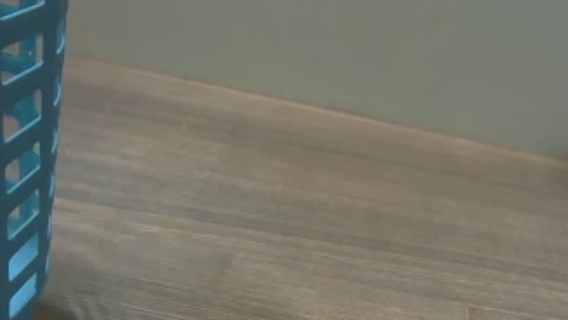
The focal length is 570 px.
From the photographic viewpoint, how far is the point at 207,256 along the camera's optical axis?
0.380 m

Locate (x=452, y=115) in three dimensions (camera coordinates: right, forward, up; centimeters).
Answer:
(18.5, 60.6, 4.9)

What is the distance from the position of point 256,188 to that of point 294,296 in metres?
0.124

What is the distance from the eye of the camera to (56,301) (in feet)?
1.080

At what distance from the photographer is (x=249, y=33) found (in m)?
0.604

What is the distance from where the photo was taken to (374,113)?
621mm

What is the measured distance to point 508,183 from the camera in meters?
0.531

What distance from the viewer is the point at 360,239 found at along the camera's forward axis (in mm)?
418

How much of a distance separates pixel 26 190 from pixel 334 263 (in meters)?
0.214

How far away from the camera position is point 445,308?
364mm

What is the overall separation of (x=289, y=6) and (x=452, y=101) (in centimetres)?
20.0

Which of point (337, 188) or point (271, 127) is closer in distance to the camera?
point (337, 188)

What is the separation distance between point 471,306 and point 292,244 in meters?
0.131

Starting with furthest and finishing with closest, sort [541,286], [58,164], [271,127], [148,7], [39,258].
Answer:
[148,7] > [271,127] > [58,164] > [541,286] > [39,258]

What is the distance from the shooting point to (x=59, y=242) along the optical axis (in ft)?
1.221

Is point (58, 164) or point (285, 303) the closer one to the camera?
point (285, 303)

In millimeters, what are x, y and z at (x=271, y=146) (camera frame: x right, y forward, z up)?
(-10, 526, 12)

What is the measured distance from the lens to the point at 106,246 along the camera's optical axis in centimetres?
37.6

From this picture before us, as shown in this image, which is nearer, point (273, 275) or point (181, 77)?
point (273, 275)

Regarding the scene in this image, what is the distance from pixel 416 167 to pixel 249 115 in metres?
0.174

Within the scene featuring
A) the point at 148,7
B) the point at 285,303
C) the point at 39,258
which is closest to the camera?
the point at 39,258

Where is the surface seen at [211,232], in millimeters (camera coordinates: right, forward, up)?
(-50, 403, -51)

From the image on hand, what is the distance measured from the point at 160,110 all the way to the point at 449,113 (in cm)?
30.1
